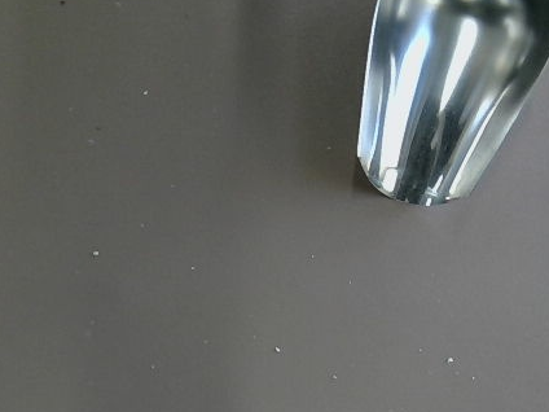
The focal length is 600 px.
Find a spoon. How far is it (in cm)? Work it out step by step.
Location: (460, 51)
Edge pixels: (365, 78), (524, 98)
Size in the image = sqrt((524 - 365)^2 + (98 - 78)^2) = 160 px
Physical size: about 8.8 cm
Depth = focal length * physical size / size in the image = 600 * 8.8 / 160 = 33.0 cm
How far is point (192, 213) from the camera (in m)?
0.346
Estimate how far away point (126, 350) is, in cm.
34.7
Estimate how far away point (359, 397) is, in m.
0.356
